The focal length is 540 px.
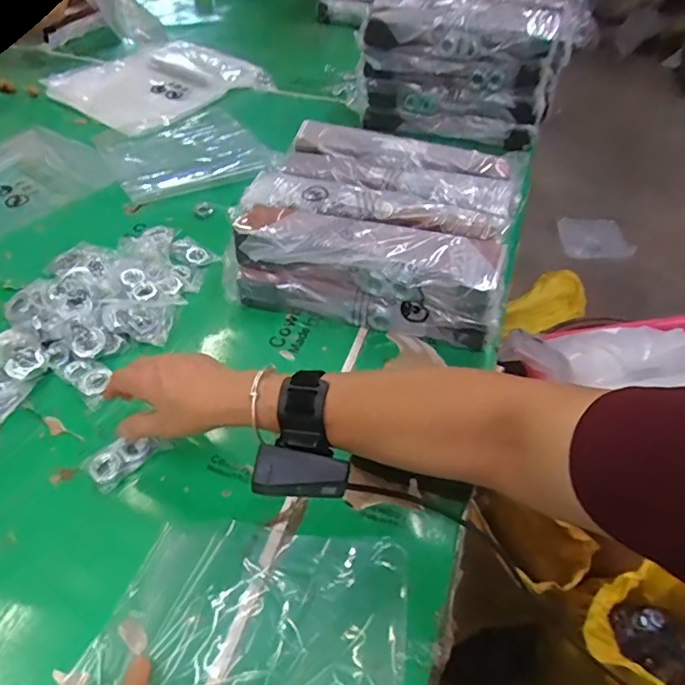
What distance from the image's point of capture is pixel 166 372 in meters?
0.45

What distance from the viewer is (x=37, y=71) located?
1.06 meters

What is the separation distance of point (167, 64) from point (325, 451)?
0.97 metres

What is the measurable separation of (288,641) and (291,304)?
0.36m

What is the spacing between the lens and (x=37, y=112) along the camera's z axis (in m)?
0.95

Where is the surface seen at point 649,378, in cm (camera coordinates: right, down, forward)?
(42.5, 5.0, 74.6)

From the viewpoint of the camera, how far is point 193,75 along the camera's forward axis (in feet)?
3.41

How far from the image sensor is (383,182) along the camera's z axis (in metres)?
0.68

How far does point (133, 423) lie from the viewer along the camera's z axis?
46.5cm

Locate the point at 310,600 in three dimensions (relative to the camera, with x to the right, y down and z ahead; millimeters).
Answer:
(-25, 204, 428)

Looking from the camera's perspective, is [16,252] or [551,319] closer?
[16,252]

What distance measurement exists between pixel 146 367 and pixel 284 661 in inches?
10.11

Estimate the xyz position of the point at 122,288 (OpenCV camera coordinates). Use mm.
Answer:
(-258, -64, 633)

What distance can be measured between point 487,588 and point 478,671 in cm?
16.5

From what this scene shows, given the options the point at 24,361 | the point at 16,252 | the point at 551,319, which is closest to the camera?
the point at 24,361

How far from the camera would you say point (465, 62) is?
851 mm

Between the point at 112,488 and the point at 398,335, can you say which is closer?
the point at 112,488

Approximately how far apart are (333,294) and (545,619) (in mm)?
562

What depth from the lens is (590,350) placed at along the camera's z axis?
75.9 centimetres

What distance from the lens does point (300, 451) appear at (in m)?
0.40

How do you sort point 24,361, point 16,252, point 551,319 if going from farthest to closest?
1. point 551,319
2. point 16,252
3. point 24,361

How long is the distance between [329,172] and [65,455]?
0.44 m

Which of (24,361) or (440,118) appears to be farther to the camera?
(440,118)
